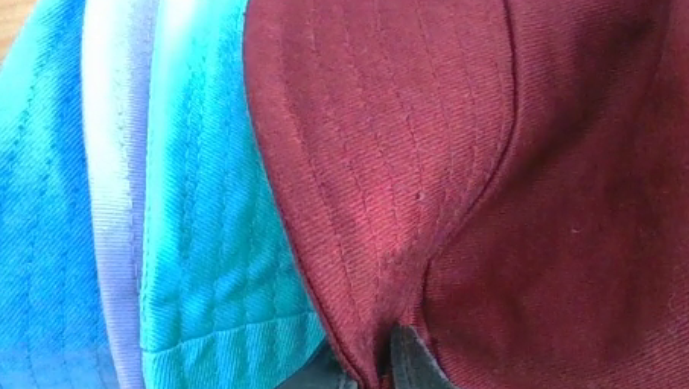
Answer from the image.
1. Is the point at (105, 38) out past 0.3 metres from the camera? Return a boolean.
false
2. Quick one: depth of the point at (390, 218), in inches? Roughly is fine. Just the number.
4
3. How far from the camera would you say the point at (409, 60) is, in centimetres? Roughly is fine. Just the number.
12
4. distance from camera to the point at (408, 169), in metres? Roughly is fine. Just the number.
0.11
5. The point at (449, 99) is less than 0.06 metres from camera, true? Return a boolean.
false
